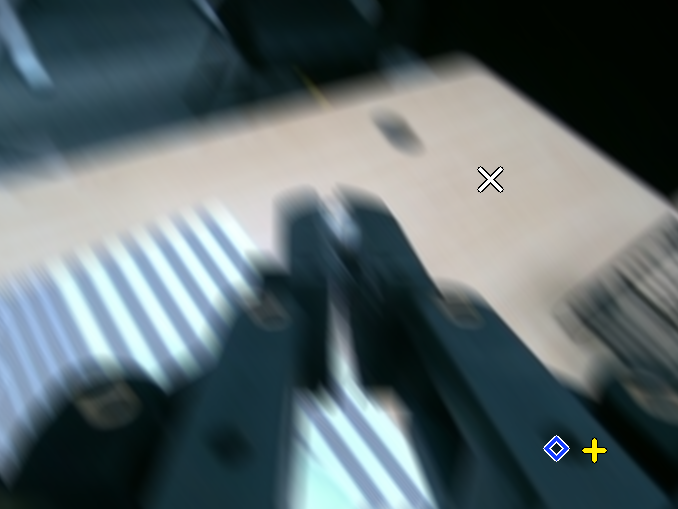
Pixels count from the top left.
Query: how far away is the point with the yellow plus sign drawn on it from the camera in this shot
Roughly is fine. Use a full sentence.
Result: The distance from the camera to the point with the yellow plus sign drawn on it is 5 cm.
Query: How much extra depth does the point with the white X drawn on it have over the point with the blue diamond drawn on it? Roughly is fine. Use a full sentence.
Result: The extra depth of the point with the white X drawn on it over the point with the blue diamond drawn on it is 49 cm.
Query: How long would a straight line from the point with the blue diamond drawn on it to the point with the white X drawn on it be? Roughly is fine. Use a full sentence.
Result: Measured in 3D, the distance from the point with the blue diamond drawn on it to the point with the white X drawn on it is 52 cm.
